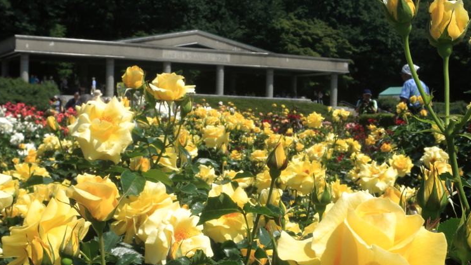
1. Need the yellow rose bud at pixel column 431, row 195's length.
0.043 m
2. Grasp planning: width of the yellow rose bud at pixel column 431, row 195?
0.026 m
